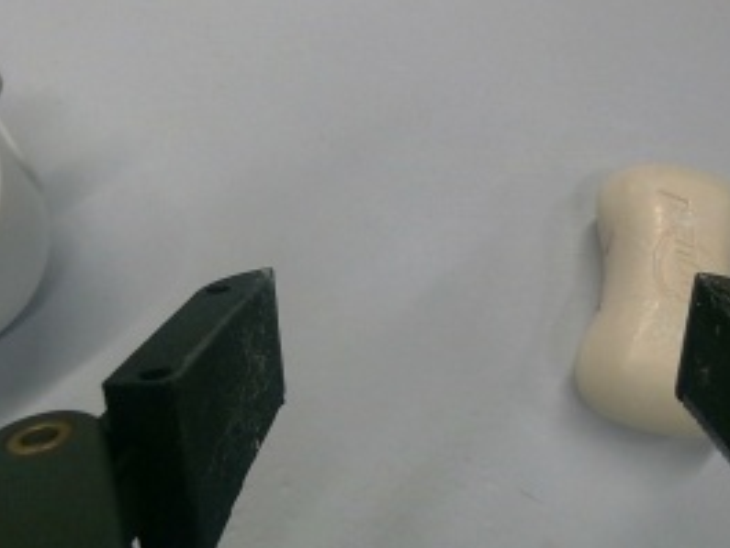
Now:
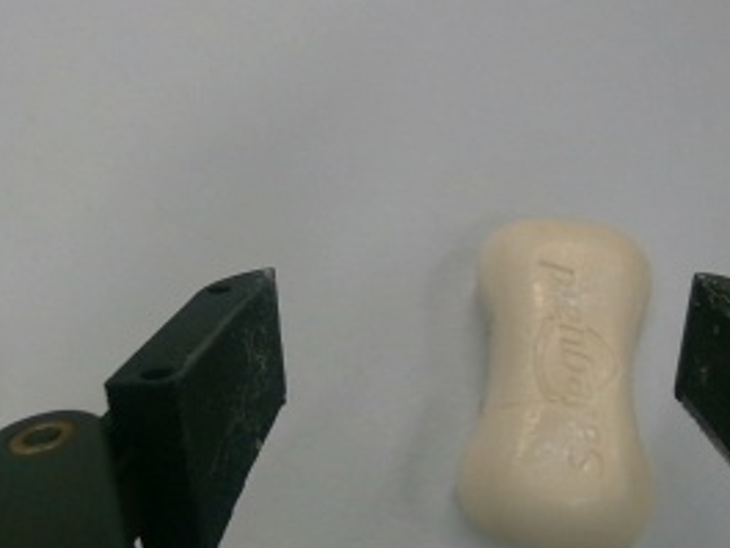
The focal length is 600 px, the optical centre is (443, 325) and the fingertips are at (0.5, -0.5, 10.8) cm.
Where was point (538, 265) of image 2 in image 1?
[658, 193]
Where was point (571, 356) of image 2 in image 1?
[684, 264]
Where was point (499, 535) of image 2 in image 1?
[608, 414]
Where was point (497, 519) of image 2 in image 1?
[608, 398]
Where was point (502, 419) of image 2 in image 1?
[624, 307]
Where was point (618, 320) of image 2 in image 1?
[723, 242]
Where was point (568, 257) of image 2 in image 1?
[683, 190]
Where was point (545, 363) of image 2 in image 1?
[663, 267]
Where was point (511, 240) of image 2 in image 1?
[633, 176]
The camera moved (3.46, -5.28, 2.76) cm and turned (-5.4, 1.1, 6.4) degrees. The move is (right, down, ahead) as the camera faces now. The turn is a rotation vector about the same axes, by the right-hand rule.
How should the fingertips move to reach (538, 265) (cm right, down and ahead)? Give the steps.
Same point in image 1: (658, 193)
Lens distortion: small
Corrected for the turn = (658, 193) rotated by (5.4, -1.1, -6.4) degrees = (631, 110)
Parallax in y = 110 - 265 = -155 px
Pixels from centre = 110 - 325 = -215 px
Depth = (focal length * move down - pixels from centre * move ahead) / parallax = (600 * (-5.28) - (-215) * 2.76) / (-155) = (-3168 - (-593.4)) / (-155) = -2574.6 / (-155) = 16.6 cm
Right of the camera = (x - centre x) * depth / focal length = (538 - 443) * 16.6 / 600 = 2.6 cm
Down from the camera = (y - centre y) * depth / focal length = (265 - 325) * 16.6 / 600 = -1.7 cm
Offset = (right, down, depth) - fingertips = (2.6, -1.7, 16.6) - (0.5, -0.5, 10.8) = (2.1, -1.2, 5.8) cm
If I closed now, would that point be between the fingertips? no
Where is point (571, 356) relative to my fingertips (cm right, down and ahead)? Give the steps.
Same point in image 1: (684, 264)
Lens distortion: small
Corrected for the turn = (684, 264) rotated by (5.4, -1.1, -6.4) degrees = (663, 181)
Parallax in y = 181 - 356 = -175 px
Pixels from centre = 181 - 325 = -144 px
Depth = (focal length * move down - pixels from centre * move ahead) / parallax = (600 * (-5.28) - (-144) * 2.76) / (-175) = (-3168 - (-397.44)) / (-175) = -2770.56 / (-175) = 15.8 cm
Right of the camera = (x - centre x) * depth / focal length = (571 - 443) * 15.8 / 600 = 3.4 cm
Down from the camera = (y - centre y) * depth / focal length = (356 - 325) * 15.8 / 600 = 0.8 cm
Offset = (right, down, depth) - fingertips = (3.4, 0.8, 15.8) - (0.5, -0.5, 10.8) = (2.9, 1.3, 5.0) cm
If I closed now, would that point be between the fingertips? no
